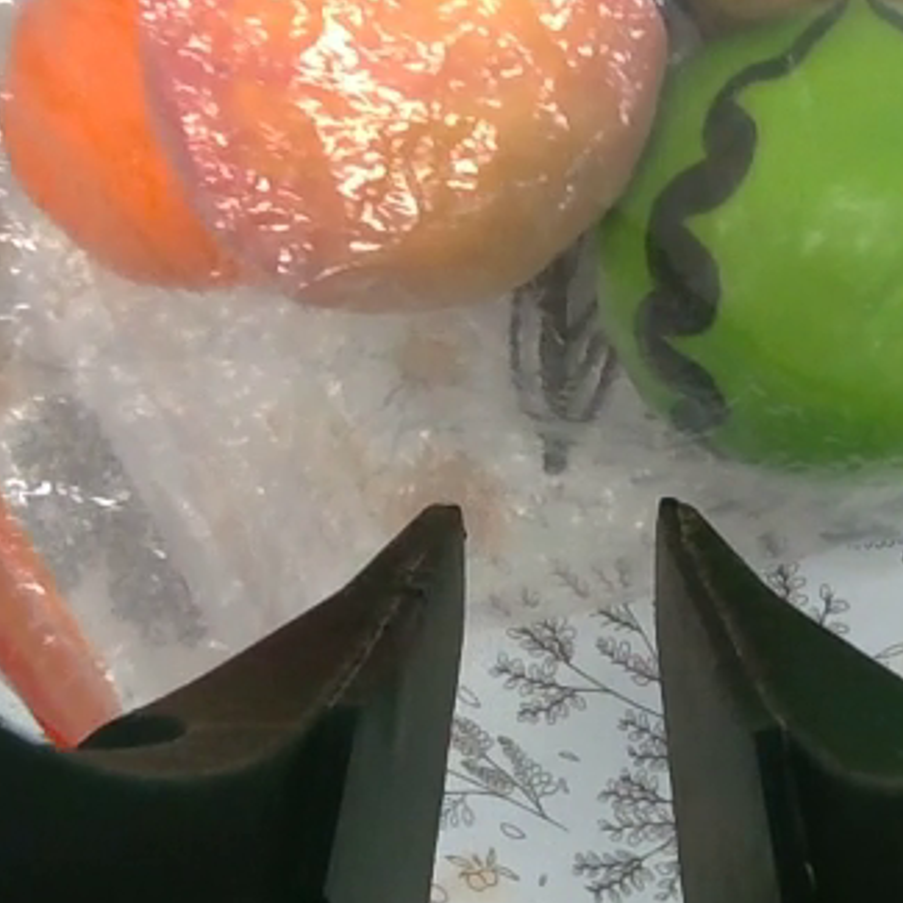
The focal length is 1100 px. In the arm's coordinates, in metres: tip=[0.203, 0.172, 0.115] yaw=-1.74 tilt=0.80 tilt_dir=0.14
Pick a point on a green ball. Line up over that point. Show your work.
Green ball: at (848, 237)
Spot straight below the gripper: (702, 417)
Gap right in the picture ≈ 0.036 m
Gap up in the picture ≈ 0.040 m
Picture right, in the arm's axes = (cos(yaw), sin(yaw)) = (cos(-1.74), sin(-1.74)) = (-0.168, -0.986)
Picture up, in the arm's axes = (-sin(yaw), cos(yaw)) = (0.986, -0.168)
Move = gap right * picture right + gap up * picture up = 0.036 * (-0.168, -0.986) + 0.040 * (0.986, -0.168) = (0.033, -0.042) m
Target = tip + move = (0.203, 0.172) + (0.033, -0.042) = (0.236, 0.130) m
Length of the move = sqrt(0.033^2 + (-0.042)^2) = 0.053 m
Lined up before the move (within 0.02 m)? 0.053 >= 0.02, so no
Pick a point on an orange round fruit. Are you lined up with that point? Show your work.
Orange round fruit: at (409, 56)
Spot straight below the gripper: (702, 417)
Gap right in the picture ≈ -0.019 m
Gap up in the picture ≈ 0.063 m
Picture right, in the arm's axes = (cos(yaw), sin(yaw)) = (cos(-1.74), sin(-1.74)) = (-0.168, -0.986)
Picture up, in the arm's axes = (-sin(yaw), cos(yaw)) = (0.986, -0.168)
Move = gap right * picture right + gap up * picture up = -0.019 * (-0.168, -0.986) + 0.063 * (0.986, -0.168) = (0.065, 0.008) m
Target = tip + move = (0.203, 0.172) + (0.065, 0.008) = (0.268, 0.180) m
Length of the move = sqrt(0.065^2 + 0.008^2) = 0.065 m
Lined up (within 0.02 m)? 0.065 >= 0.02, so no
